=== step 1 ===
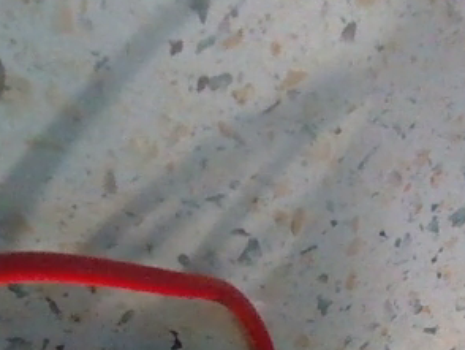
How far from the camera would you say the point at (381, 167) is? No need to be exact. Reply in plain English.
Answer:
The distance between the lens and the point at (381, 167) is 84 millimetres.
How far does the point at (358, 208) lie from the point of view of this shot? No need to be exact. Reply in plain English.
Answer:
The photo places the point at (358, 208) at a depth of 85 millimetres.
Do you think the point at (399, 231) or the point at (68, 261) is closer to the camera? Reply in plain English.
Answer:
When the point at (399, 231) and the point at (68, 261) are compared by distance to the camera, the closer is the point at (68, 261).
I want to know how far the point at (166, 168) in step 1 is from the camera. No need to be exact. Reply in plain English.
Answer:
The z-distance from the camera to the point at (166, 168) in step 1 is 70 millimetres.
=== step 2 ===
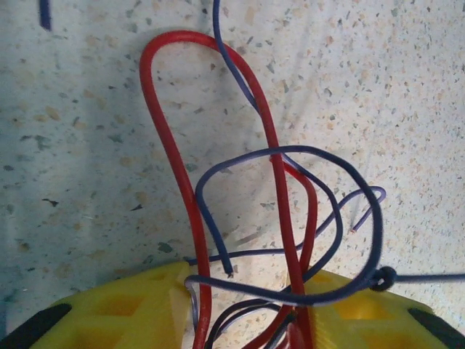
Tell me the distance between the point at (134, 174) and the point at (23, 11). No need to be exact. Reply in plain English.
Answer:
A straight line from the point at (134, 174) to the point at (23, 11) would be 45 millimetres long.
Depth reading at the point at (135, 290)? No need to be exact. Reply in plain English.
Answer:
The camera sees the point at (135, 290) at a depth of 72 millimetres.
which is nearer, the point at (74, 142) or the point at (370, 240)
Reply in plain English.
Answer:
Comparing the point at (74, 142) and the point at (370, 240), the smaller distance from the camera belongs to the point at (74, 142).
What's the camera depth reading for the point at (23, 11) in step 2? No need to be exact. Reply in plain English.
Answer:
The point at (23, 11) in step 2 has a depth from the camera of 63 millimetres.
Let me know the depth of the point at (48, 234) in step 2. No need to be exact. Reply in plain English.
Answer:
The camera sees the point at (48, 234) in step 2 at a depth of 73 millimetres.
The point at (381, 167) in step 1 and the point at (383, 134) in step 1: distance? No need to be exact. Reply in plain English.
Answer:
The actual distance between the point at (381, 167) in step 1 and the point at (383, 134) in step 1 is close to 5 millimetres.
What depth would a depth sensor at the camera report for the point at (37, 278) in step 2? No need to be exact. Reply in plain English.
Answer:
From the lens, the point at (37, 278) in step 2 is about 73 millimetres away.
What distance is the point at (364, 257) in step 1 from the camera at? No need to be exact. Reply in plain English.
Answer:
The camera's distance to the point at (364, 257) in step 1 comes out to 89 millimetres.
